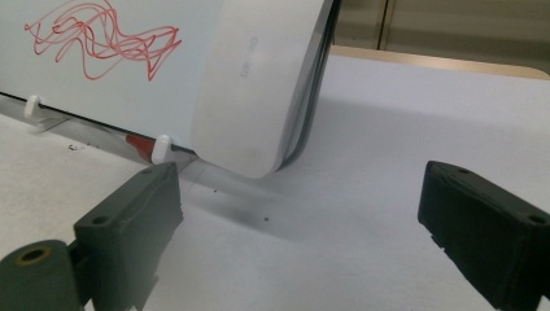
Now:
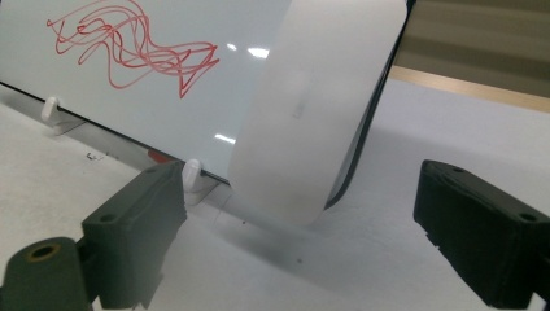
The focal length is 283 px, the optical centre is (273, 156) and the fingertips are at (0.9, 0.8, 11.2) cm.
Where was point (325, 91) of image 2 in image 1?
[267, 49]
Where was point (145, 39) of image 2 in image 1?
[114, 30]
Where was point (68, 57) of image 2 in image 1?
[45, 57]
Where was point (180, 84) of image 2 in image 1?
[148, 68]
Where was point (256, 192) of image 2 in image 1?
[215, 153]
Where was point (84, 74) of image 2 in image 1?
[62, 70]
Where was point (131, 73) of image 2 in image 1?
[104, 63]
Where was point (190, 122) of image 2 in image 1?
[158, 101]
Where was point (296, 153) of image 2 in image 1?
[246, 110]
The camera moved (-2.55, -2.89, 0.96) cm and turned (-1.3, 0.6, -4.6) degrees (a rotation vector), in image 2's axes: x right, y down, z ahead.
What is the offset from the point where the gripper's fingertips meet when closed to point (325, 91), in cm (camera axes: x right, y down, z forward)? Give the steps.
Match in image 1: (267, 49)
Lens distortion: small
Corrected for the turn = (267, 49) rotated by (1.3, -0.6, 4.6) degrees = (273, 41)
Disparity in x = 273 - 325 = -52 px
Pixels from centre = 273 - 273 = 0 px
Depth = (focal length · move right - pixels from centre · move ahead) / disparity = (283 · (-2.55) - 0 · 0.96) / (-52) = (-721.65 - 0) / (-52) = -721.65 / (-52) = 13.9 cm
Right of the camera = (x - centre x) · depth / focal length = (325 - 273) · 13.9 / 283 = 2.6 cm
Down from the camera = (y - centre y) · depth / focal length = (91 - 156) · 13.9 / 283 = -3.2 cm
From the fingertips = (right, down, depth) - fingertips = (2.6, -3.2, 13.9) - (0.9, 0.8, 11.2) = (1.7, -4.0, 2.7) cm
Between the fingers? no
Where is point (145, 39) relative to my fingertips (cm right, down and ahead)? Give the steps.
Match in image 1: (114, 30)
Lens distortion: small
Corrected for the turn = (114, 30) rotated by (1.3, -0.6, 4.6) degrees = (119, 9)
Disparity in y = 9 - 39 = -30 px
Pixels from centre = 9 - 156 = -147 px
Depth = (focal length · move down - pixels from centre · move ahead) / disparity = (283 · (-2.89) - (-147) · 0.96) / (-30) = (-817.87 - (-141.12)) / (-30) = -676.75 / (-30) = 22.6 cm
Right of the camera = (x - centre x) · depth / focal length = (145 - 273) · 22.6 / 283 = -10.2 cm
Down from the camera = (y - centre y) · depth / focal length = (39 - 156) · 22.6 / 283 = -9.3 cm
From the fingertips = (right, down, depth) - fingertips = (-10.2, -9.3, 22.6) - (0.9, 0.8, 11.2) = (-11.1, -10.1, 11.4) cm
Between the fingers? no
